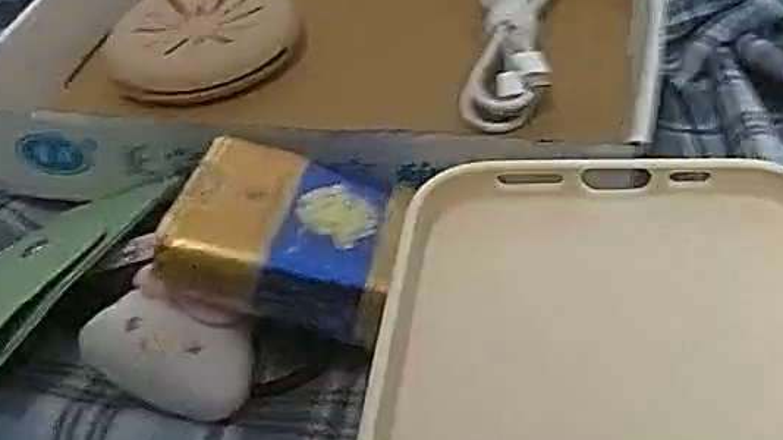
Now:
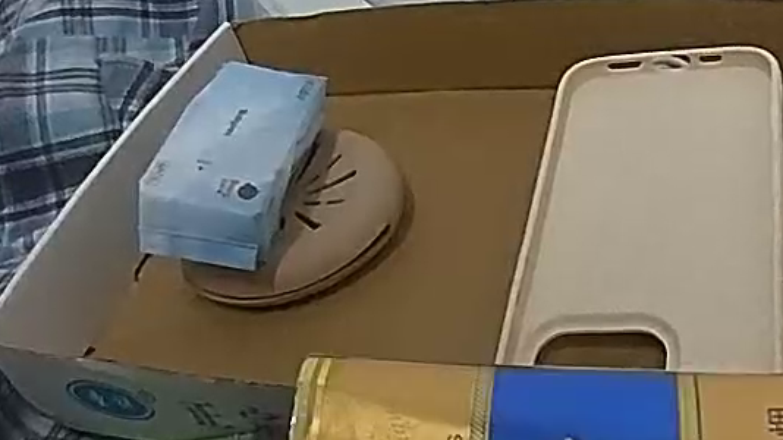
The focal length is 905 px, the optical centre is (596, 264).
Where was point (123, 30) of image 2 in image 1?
out of view
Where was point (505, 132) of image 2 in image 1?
out of view
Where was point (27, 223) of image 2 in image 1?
out of view
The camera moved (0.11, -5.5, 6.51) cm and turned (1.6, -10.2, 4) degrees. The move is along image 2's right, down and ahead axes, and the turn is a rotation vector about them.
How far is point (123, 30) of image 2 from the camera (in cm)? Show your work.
Match in image 1: out of view, so can't triangulate
Depth ≈ 38.7 cm
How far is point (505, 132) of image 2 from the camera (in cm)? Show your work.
Match in image 1: out of view, so can't triangulate
Depth ≈ 32.2 cm
